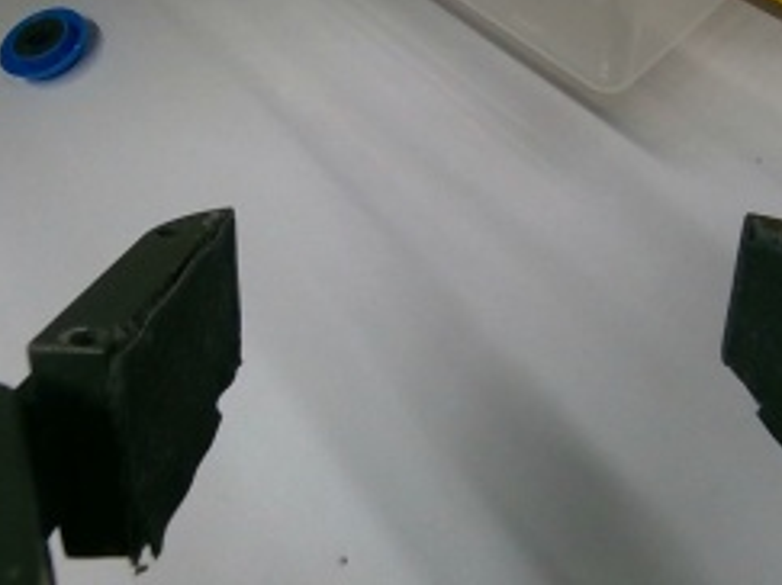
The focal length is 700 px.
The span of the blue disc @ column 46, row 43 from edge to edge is 1.1 inches.
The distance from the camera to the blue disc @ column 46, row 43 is 8.9 inches.
